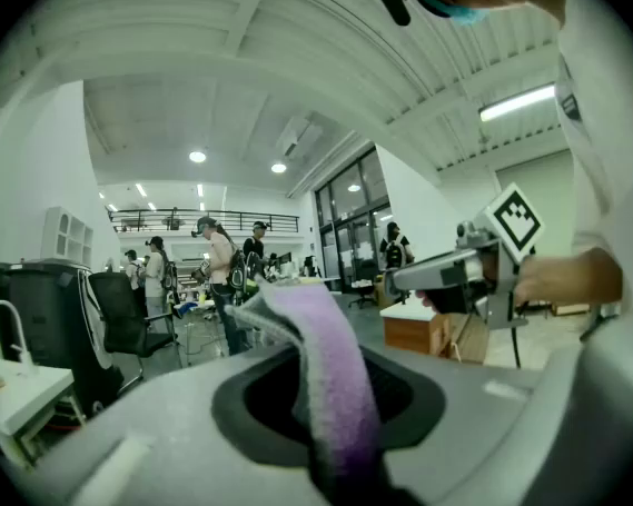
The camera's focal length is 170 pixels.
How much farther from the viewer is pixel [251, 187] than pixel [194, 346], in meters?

About 4.39 m.

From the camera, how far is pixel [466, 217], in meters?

About 2.43 m.

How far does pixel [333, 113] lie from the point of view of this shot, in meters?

About 1.39 m.

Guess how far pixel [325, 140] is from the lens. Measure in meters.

About 5.10 m.

